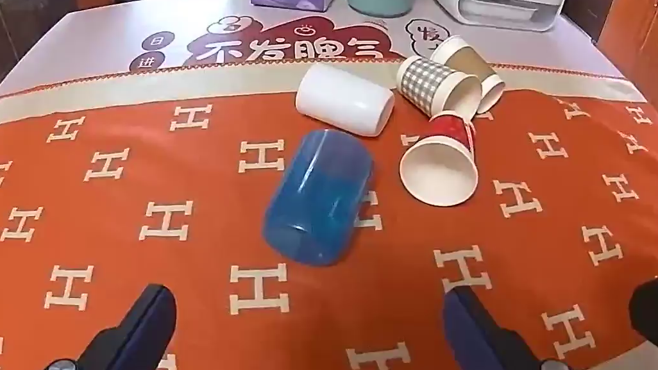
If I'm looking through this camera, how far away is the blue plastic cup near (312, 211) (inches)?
11.9 inches.
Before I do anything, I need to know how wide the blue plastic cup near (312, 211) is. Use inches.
2.7 inches.
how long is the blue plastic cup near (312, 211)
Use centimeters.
12.2 centimeters.
